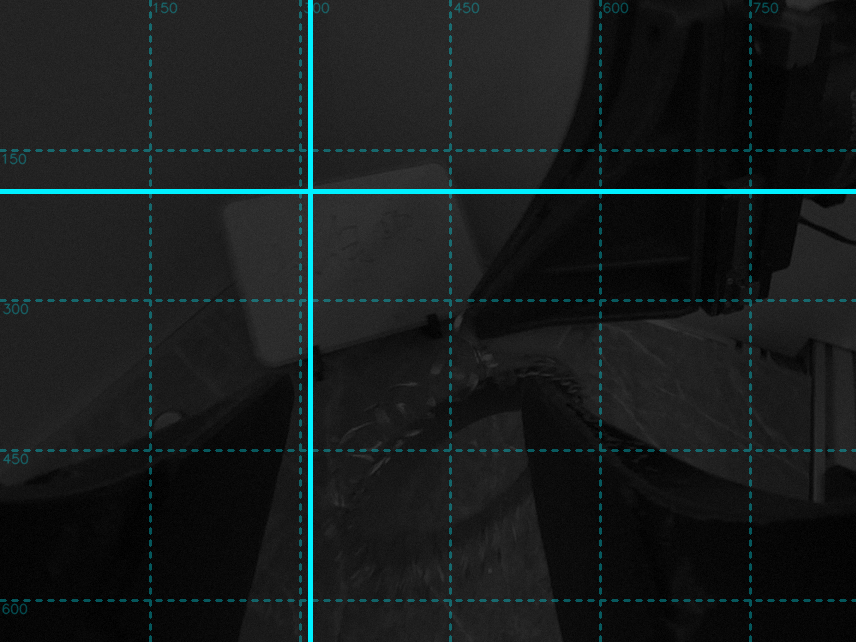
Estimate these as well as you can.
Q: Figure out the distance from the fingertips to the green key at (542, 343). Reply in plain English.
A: Something like 8.0 cm.
